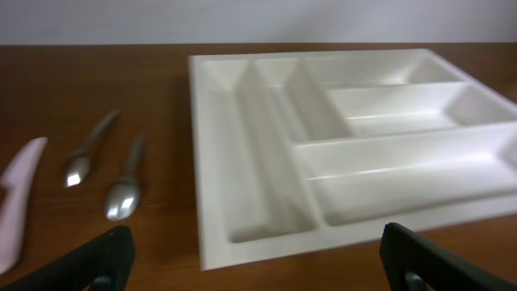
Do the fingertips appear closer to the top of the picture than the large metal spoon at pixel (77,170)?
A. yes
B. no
B

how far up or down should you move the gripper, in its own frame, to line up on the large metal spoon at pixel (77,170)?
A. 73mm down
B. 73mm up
A

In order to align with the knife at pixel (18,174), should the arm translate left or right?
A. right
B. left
B

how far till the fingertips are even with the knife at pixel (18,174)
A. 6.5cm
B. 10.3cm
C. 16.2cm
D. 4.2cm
C

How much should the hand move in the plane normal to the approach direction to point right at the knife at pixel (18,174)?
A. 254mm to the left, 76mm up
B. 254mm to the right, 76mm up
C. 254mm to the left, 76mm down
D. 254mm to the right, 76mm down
C

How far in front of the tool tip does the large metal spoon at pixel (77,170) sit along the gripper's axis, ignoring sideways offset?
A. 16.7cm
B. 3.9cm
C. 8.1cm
A

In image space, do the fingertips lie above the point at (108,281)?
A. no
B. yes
B

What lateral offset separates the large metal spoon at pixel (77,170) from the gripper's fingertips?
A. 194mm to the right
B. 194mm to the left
B

